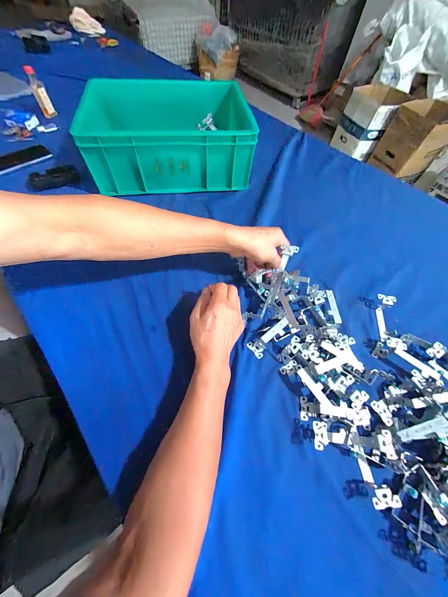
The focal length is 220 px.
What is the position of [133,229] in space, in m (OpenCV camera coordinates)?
(-0.124, -0.095, 0.307)

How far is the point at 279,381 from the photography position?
0.370 m

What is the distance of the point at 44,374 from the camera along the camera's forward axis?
17.54 inches

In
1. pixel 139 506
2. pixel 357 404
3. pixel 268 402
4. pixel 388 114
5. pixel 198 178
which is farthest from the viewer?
pixel 388 114

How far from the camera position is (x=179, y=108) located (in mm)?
654

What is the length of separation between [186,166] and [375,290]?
0.516 meters

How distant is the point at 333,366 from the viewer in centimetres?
34.8

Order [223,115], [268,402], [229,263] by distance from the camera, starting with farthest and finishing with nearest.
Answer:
[223,115] → [229,263] → [268,402]

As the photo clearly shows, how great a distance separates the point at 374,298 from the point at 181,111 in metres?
0.732

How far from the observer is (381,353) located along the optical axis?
1.294 feet

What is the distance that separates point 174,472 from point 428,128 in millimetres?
2198

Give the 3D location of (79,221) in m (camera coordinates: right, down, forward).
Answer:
(-0.175, -0.093, 0.271)

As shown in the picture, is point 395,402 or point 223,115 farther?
point 223,115

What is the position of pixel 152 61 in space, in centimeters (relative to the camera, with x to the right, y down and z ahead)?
(-37.1, -123.6, 116.2)

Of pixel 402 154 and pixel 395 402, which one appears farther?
pixel 402 154

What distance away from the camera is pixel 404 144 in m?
1.542

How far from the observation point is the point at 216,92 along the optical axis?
638 millimetres

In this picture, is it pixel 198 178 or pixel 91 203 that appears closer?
pixel 91 203

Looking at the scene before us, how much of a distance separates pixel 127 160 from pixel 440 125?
1863 mm

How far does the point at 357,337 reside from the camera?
1.361 ft

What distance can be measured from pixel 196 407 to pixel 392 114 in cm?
221.9

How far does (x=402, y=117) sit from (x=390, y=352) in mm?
1937

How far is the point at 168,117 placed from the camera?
669 mm
